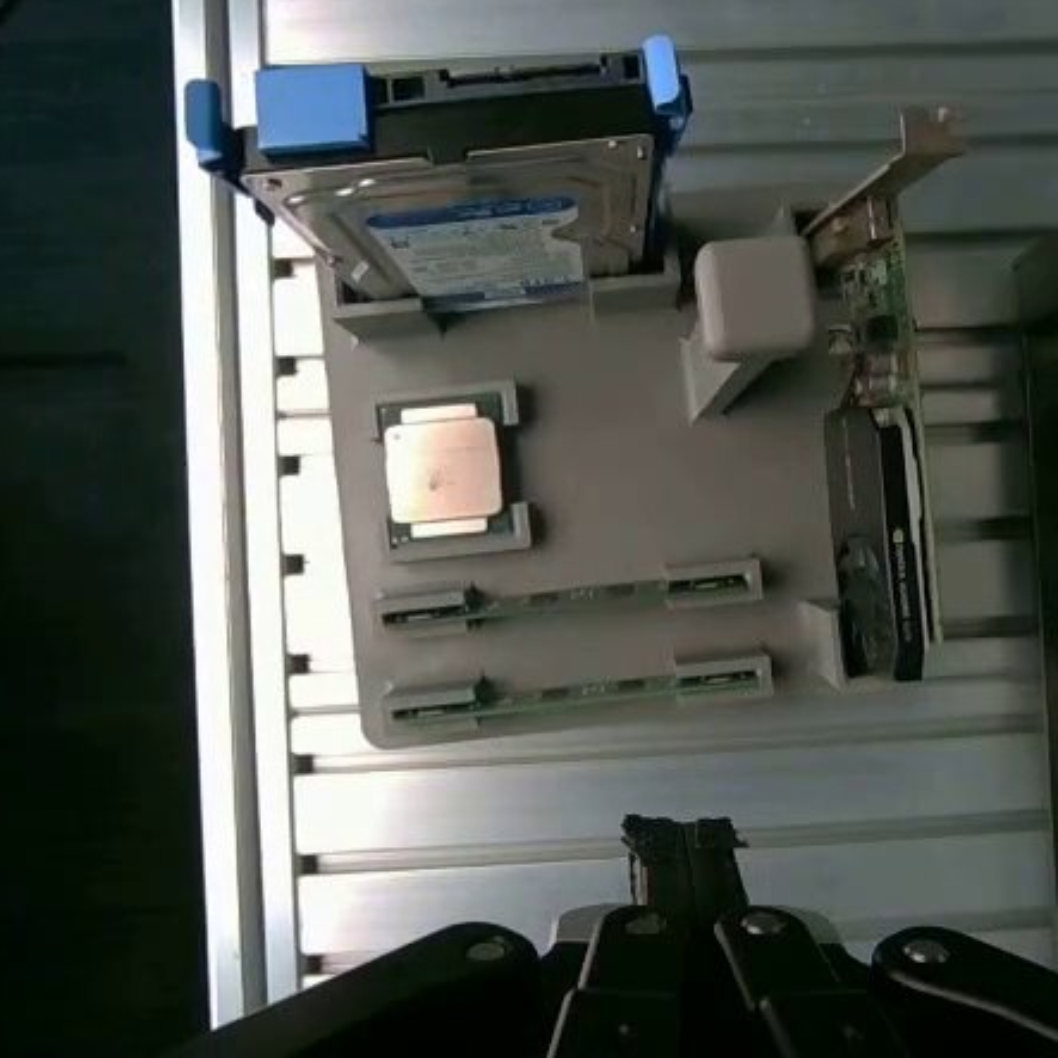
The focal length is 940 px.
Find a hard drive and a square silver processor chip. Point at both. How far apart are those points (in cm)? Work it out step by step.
Hard drive: pixel (471, 220), depth ≈ 26.8 cm
Square silver processor chip: pixel (447, 469), depth ≈ 35.7 cm
Offset in the image plane ≈ 7.3 cm
Depth offset = 35.7 − 26.8 = 8.9 cm
Distance = √(offset in the image plane² + depth offset²) = √(7.3² + 8.9²) = 11.5 cm
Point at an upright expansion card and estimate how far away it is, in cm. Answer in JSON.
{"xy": [882, 533], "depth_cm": 30.2}
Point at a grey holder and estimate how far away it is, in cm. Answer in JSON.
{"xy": [591, 519], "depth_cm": 37.1}
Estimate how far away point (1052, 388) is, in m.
0.367
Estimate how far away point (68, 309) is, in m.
1.226
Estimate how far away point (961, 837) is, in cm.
37.6
